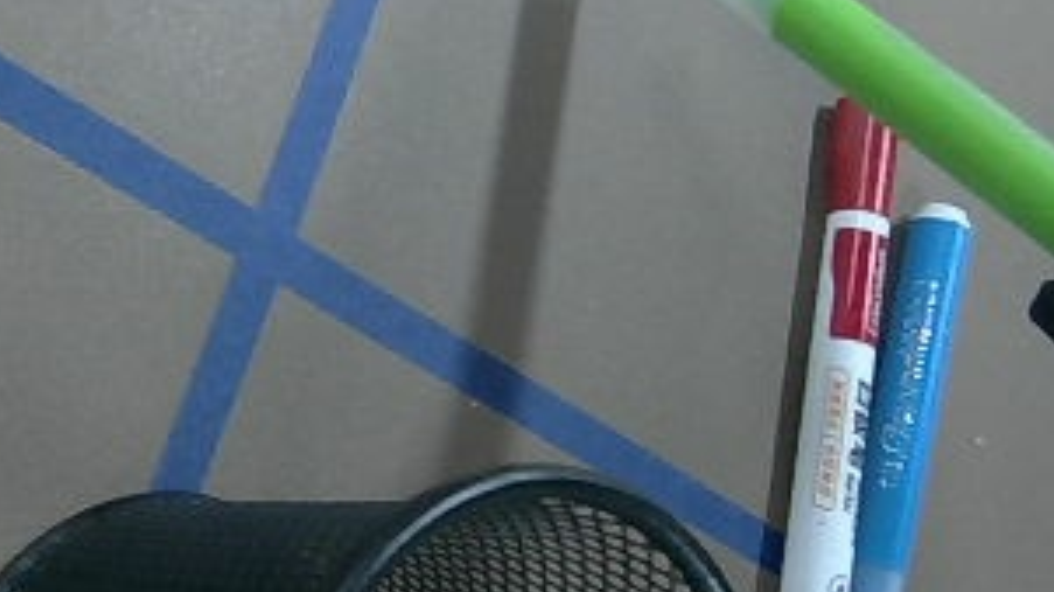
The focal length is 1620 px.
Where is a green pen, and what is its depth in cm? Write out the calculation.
Position in the image: (957, 124)
Edge pixels: (900, 135), (952, 68)
Size in pixels = √((952 - 900)² + (135 - 68)²) = 85 px
Actual size ≈ 1.5 cm
Depth = focal length · actual size / size in pixels = 1620 · 1.5 / 85 = 28.6 cm
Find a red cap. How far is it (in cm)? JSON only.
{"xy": [856, 159], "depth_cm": 40.2}
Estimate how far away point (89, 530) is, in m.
0.263
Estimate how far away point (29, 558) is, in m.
0.262
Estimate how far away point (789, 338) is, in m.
0.392
